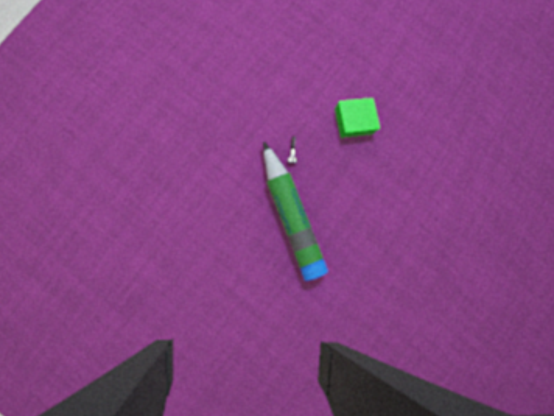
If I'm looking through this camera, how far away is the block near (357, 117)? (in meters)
about 0.338 m

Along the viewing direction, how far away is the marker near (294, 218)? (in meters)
about 0.318 m

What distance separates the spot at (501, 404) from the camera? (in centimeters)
about 33.8 cm

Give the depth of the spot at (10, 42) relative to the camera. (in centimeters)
about 32.7 cm

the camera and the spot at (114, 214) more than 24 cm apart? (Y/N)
Y

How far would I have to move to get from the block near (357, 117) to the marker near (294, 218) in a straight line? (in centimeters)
about 9.2 cm

